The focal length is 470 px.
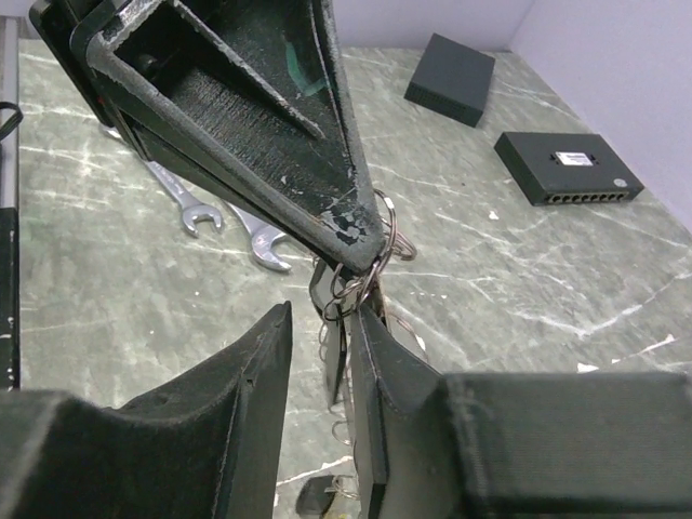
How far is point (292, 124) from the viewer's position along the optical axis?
0.125 metres

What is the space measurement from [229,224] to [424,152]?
25.0cm

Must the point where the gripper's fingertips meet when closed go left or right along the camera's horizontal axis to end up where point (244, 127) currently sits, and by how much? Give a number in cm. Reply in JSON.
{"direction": "left", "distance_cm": 1.9}

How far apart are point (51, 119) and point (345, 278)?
0.428 metres

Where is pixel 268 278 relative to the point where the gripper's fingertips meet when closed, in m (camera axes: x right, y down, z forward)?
(-0.056, -0.003, 0.235)

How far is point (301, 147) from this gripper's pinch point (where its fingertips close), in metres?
0.054

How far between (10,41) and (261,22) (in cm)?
50.8

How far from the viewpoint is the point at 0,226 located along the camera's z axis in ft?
1.136

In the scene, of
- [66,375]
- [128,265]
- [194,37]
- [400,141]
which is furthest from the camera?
[400,141]

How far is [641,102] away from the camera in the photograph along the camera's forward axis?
615 millimetres

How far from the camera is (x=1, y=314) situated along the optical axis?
309 mm

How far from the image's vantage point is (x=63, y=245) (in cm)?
35.5

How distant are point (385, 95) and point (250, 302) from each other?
13.97 inches

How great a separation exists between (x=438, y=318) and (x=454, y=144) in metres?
0.256

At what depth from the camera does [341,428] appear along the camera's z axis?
0.324 m

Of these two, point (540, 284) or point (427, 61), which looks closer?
point (540, 284)

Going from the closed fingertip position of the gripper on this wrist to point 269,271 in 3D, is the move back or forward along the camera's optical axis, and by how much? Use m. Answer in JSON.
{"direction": "forward", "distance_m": 0.239}

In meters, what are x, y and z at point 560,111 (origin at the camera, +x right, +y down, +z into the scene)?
(0.313, -0.216, 0.684)

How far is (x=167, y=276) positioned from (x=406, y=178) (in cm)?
26.7

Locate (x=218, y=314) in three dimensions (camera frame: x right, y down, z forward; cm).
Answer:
(-9.6, 4.1, 35.3)

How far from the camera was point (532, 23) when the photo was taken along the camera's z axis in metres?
0.748

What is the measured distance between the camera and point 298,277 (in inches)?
15.45

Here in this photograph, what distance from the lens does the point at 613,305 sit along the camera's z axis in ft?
1.529

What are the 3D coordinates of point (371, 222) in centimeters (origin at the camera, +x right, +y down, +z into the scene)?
(0.7, -1.0, 12.5)

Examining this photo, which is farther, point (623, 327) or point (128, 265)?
point (623, 327)

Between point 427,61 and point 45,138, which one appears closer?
point 45,138

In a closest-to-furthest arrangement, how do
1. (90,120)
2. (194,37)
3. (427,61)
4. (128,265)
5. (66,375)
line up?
1. (194,37)
2. (66,375)
3. (128,265)
4. (90,120)
5. (427,61)
